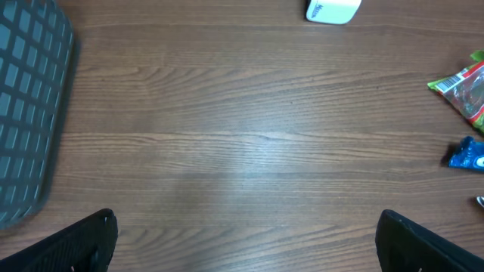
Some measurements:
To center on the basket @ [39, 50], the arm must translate left.
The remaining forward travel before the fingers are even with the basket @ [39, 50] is 11 in.
